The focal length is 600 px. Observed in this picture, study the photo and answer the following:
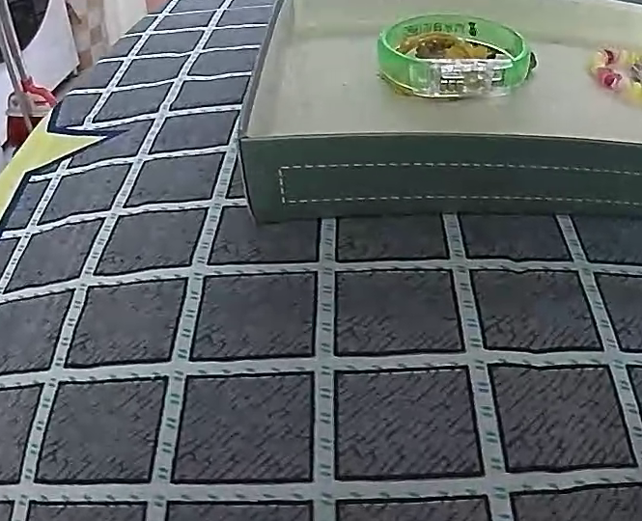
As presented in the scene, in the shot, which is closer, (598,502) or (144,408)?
(598,502)

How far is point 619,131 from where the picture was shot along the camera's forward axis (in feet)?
0.815

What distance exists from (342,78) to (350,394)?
0.187 meters

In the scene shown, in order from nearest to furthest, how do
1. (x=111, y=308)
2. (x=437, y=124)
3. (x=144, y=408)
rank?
(x=144, y=408) < (x=111, y=308) < (x=437, y=124)

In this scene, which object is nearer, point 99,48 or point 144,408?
point 144,408

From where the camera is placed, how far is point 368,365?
16.4cm

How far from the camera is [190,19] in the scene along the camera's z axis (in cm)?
38.9

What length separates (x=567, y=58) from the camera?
0.310m

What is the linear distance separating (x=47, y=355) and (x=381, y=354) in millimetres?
108

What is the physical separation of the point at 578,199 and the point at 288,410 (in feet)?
0.423

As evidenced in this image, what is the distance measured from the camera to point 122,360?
17.3cm

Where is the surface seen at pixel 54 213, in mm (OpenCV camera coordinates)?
(-113, -25, 237)

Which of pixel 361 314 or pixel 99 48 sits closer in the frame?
pixel 361 314

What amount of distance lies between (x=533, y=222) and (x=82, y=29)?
1874 millimetres

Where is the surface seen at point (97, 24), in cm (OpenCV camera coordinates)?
(-74.3, -79.9, 175.8)

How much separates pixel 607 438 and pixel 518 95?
186 millimetres

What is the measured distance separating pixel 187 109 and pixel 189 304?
5.36 inches

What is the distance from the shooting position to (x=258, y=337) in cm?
17.5

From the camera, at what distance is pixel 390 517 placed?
129 millimetres

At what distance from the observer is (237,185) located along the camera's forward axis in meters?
0.233

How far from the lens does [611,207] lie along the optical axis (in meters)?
0.204

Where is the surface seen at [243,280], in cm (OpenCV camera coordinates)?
(-2.5, 0.6, 19.3)

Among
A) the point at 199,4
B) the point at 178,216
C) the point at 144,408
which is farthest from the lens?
the point at 199,4
